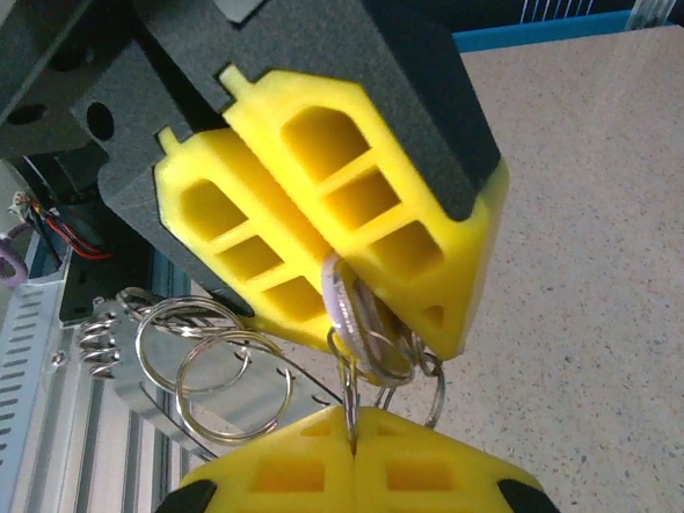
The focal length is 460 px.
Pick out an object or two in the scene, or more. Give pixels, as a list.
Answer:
- keyring [349, 394]

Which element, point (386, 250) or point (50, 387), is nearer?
point (386, 250)

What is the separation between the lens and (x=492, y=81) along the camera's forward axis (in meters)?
0.576

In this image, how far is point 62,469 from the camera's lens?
0.989 ft

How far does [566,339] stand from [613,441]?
0.078m

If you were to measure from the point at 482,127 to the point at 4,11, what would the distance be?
8.1 cm

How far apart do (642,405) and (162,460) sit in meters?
0.334

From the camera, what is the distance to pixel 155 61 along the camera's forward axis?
6.8cm

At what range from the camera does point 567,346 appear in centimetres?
34.2

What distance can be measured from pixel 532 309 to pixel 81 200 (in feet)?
1.221

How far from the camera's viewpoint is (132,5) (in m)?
0.066

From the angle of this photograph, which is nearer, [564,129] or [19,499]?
[19,499]

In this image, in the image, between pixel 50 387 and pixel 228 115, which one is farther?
pixel 50 387

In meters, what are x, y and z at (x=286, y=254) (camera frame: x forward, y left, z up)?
(0.080, 0.010, 0.000)

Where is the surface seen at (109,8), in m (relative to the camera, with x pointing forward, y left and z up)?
(0.065, 0.033, 0.035)

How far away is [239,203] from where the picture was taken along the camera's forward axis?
2.97 inches

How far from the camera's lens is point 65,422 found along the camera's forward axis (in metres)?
0.322

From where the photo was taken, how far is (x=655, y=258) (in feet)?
1.282
